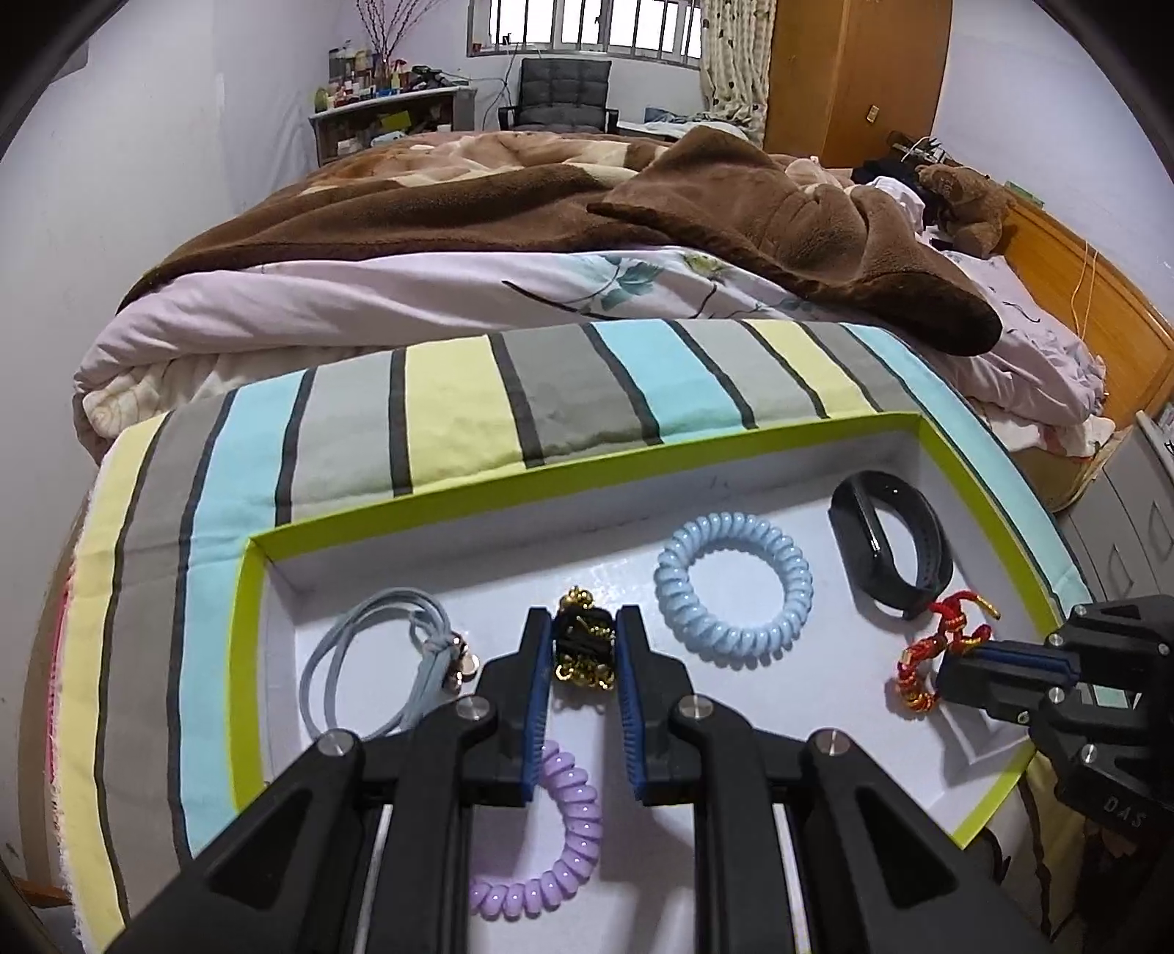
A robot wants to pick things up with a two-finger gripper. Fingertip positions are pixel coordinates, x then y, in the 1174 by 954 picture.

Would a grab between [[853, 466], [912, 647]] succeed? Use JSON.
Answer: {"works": false, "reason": "blocked"}

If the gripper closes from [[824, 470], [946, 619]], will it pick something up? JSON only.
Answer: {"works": false, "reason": "blocked"}

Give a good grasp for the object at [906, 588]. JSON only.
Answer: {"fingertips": [[806, 511], [953, 583]]}

